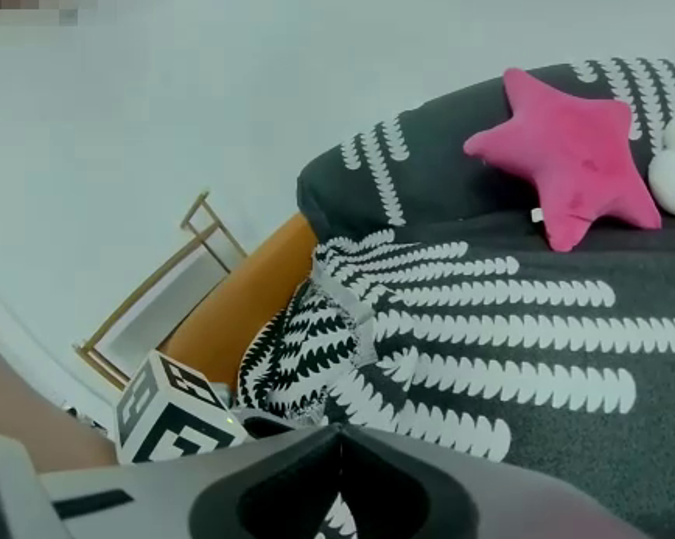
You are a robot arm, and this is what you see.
Distance (point 173,493, the blanket at 304,351) ... 13.1 in
the blanket at 304,351 z-depth ... 14.2 in
farther object (point 425,356 | point 213,179) ... point 213,179
distance from point 286,109 to point 548,171 ... 27.9 in
distance between point 468,322 and point 213,179 ... 44.4 in
distance camera to point 468,322 ... 11.0 in
depth to point 173,493 ... 1.4 in
